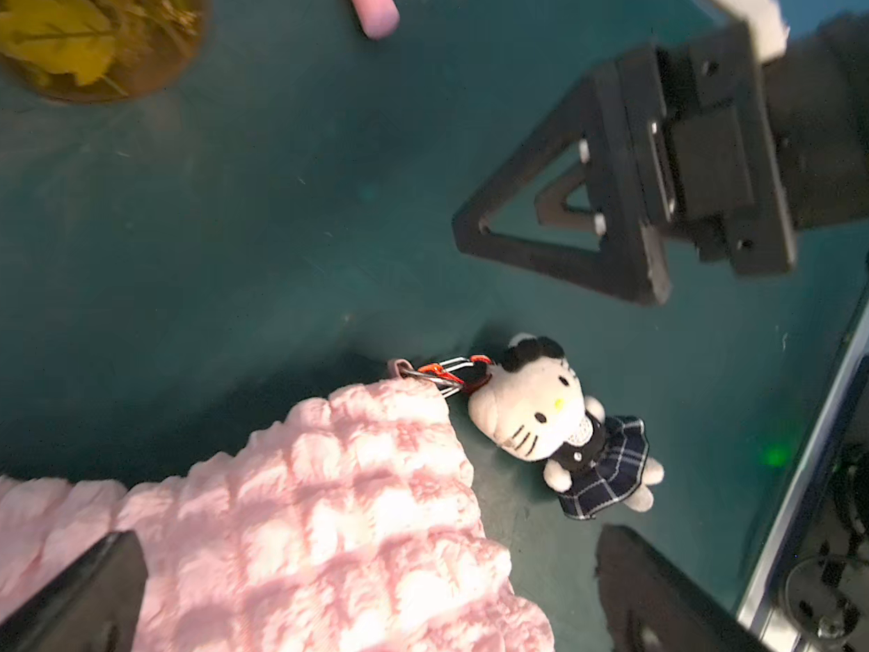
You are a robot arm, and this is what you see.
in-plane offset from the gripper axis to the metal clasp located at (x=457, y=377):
5 cm to the right, 9 cm down.
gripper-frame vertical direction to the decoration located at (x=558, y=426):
Down.
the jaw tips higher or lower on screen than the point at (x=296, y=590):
Higher.
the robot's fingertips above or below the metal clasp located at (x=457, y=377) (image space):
Below.
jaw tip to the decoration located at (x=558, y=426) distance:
18 cm.
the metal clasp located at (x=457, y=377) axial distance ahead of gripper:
16 cm.
